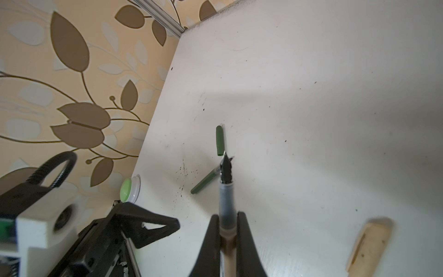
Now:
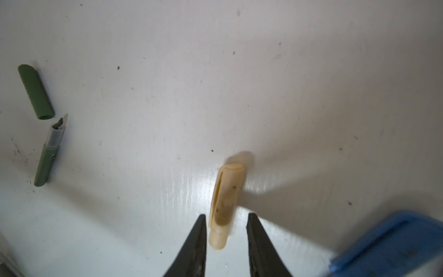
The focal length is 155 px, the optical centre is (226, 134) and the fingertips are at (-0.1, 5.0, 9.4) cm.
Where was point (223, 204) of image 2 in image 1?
[370, 252]
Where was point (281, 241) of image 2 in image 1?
out of view
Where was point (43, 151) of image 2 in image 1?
[209, 174]
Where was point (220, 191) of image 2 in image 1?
[365, 241]
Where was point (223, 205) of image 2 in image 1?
[371, 252]
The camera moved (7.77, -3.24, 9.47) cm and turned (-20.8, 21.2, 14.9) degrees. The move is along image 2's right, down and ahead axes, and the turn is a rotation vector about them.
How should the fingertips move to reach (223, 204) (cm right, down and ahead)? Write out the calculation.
In image 1: (370, 252)
Lens distortion: small
With the camera's turn undone = (370, 252) rotated by (20.8, -21.2, -14.9) degrees = (288, 145)
Shift in x = 288 - 223 = 65 px
Pixels from centre = 288 - 226 = 62 px
Depth = (focal length * move right - pixels from centre * move ahead) / shift = (155 * 7.77 - 62 * 9.47) / 65 = (1204.35 - 587.14) / 65 = 617.21 / 65 = 9.5 cm
Right of the camera: about -0.2 cm
Down from the camera: about 4.0 cm
From the fingertips = (right, down, depth) - fingertips = (-0.2, 4.0, 9.5) - (-0.1, 5.0, 9.4) = (-0.1, -1.0, 0.1) cm
Between the fingers? yes
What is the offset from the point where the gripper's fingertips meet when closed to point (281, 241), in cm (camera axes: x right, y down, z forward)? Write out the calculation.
In image 1: out of view, so can't triangulate
Depth by eye: about 10.2 cm
Right of the camera: about 3.6 cm
Down from the camera: about 6.6 cm
From the fingertips = (right, down, depth) - fingertips = (3.6, 6.6, 10.2) - (-0.1, 5.0, 9.4) = (3.7, 1.6, 0.8) cm
Between the fingers? maybe
